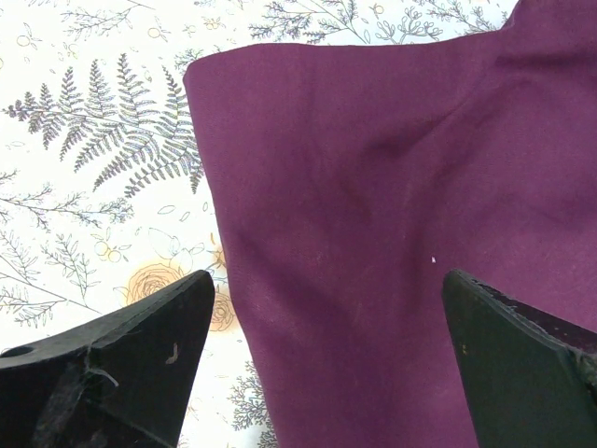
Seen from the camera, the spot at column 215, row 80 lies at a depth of 0.21 meters.
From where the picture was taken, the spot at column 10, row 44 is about 0.30 meters away.
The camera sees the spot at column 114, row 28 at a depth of 0.30 meters.
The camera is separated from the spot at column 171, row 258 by 0.28 meters.
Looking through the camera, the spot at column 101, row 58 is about 0.30 meters away.
